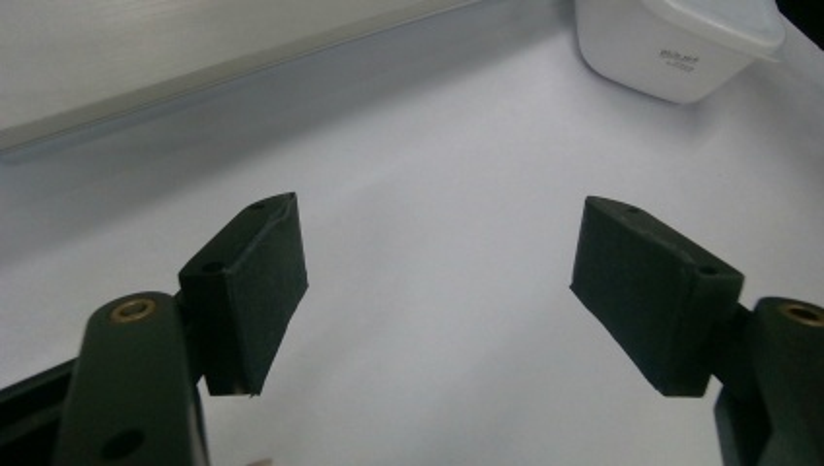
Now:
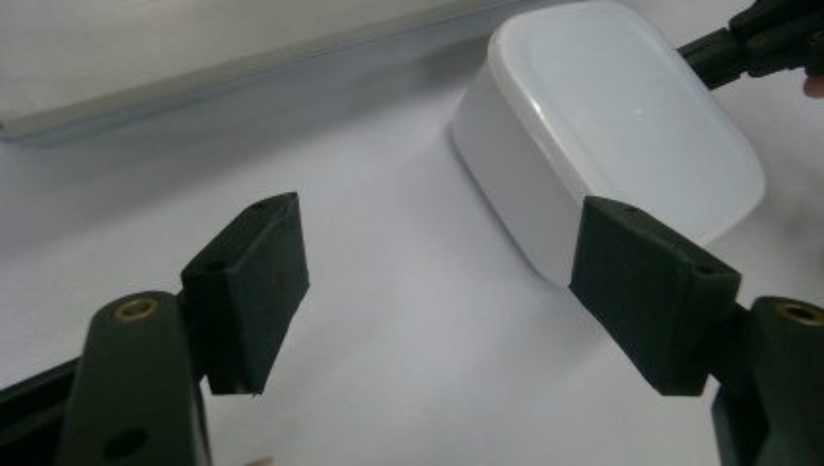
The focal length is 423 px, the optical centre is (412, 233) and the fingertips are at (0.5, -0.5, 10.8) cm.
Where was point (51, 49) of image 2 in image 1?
[19, 64]
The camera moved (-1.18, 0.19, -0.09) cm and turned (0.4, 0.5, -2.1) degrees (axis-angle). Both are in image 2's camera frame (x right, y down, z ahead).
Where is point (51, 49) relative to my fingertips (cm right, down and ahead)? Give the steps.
Match in image 1: (19, 64)
Lens distortion: small
Corrected for the turn = (19, 64) rotated by (-0.4, -0.5, 2.1) degrees = (20, 52)
Disparity in x = 20 − 51 = -31 px
Pixels from centre = 20 − 412 = -392 px
Depth = (focal length × move right − pixels from centre × move ahead) ÷ disparity = (423 × (-1.18) − (-392) × (-0.09)) ÷ (-31) = (-499.14 − 35.28) ÷ (-31) = -534.42 ÷ (-31) = 17.2 cm
Right of the camera ≈ -14.8 cm
Down from the camera ≈ -7.6 cm
Offset = (right, down, depth) − fingertips = (-14.8, -7.6, 17.2) − (0.5, -0.5, 10.8) = (-15.3, -7.1, 6.4) cm
Is that point where the fingertips would close? no
